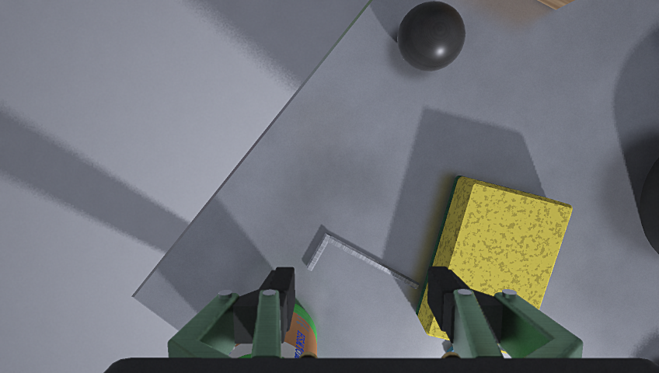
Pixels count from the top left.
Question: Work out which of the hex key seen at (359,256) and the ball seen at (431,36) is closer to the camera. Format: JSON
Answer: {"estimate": "ball"}

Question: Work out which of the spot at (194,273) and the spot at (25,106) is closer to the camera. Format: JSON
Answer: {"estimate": "spot at (194,273)"}

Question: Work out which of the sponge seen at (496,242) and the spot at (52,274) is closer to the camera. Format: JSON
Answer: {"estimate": "sponge seen at (496,242)"}

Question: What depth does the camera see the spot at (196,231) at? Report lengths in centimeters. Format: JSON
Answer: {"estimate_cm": 30.4}

